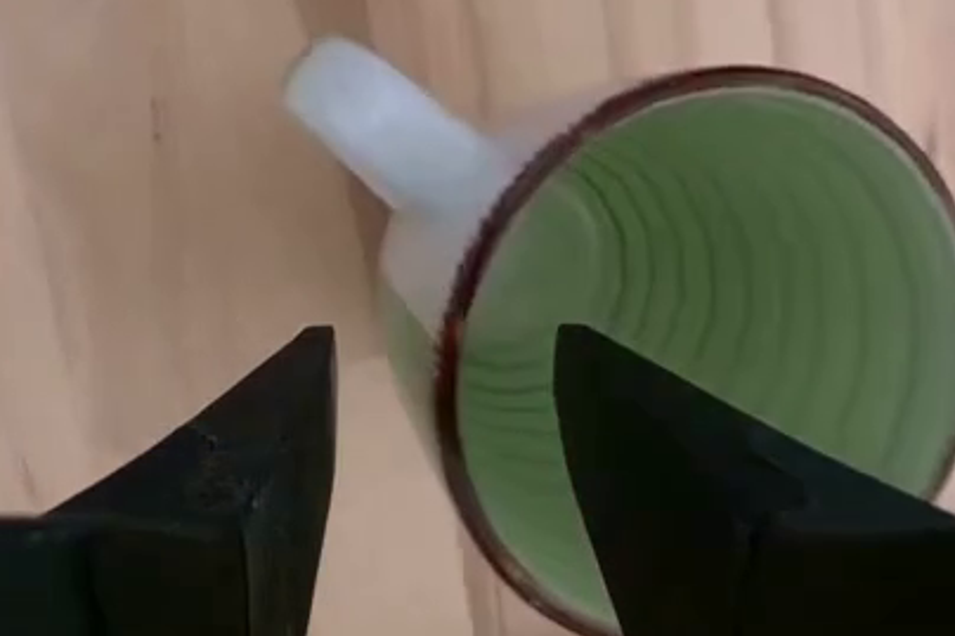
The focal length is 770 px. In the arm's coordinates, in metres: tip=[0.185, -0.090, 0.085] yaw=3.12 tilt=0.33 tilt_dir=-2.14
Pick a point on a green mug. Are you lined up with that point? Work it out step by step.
Green mug: at (719, 348)
Spot straight below the gripper: (356, 260)
Gap right in the picture: about 0.067 m
Gap up in the picture: about -0.012 m
Picture right, in the arm's axes = (cos(yaw), sin(yaw)) = (cos(3.12), sin(3.12)) = (-1.000, 0.022)
Picture up, in the arm's axes = (-sin(yaw), cos(yaw)) = (-0.022, -1.000)
Move = gap right * picture right + gap up * picture up = 0.067 * (-1.000, 0.022) + (-0.012) * (-0.022, -1.000) = (-0.067, 0.013) m
Target = tip + move = (0.185, -0.090) + (-0.067, 0.013) = (0.118, -0.077) m
Length of the move = sqrt((-0.067)^2 + 0.013^2) = 0.068 m
Lined up (within 0.02 m)? 0.068 >= 0.02, so no
